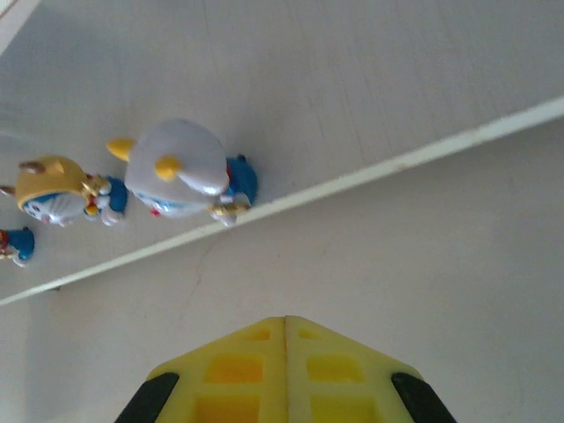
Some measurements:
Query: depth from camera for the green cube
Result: No green cube in view, so I can't say.
